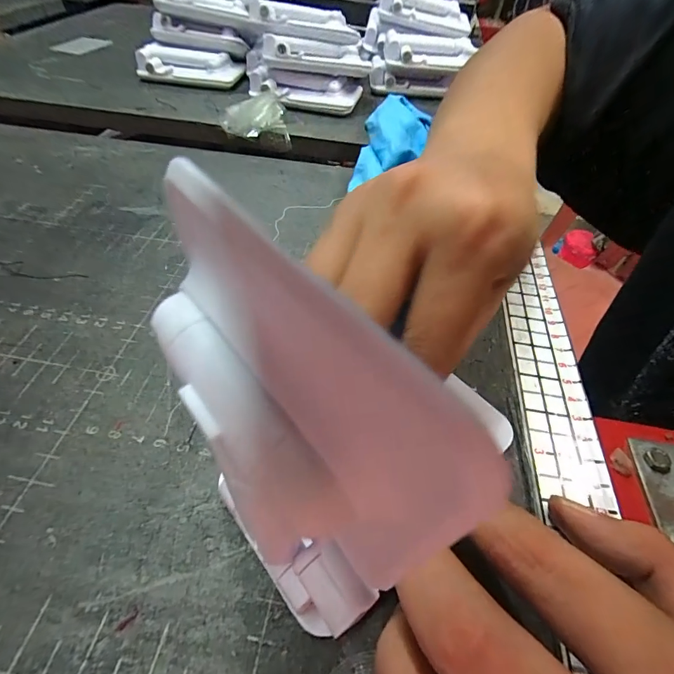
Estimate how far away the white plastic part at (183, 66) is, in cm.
39.9
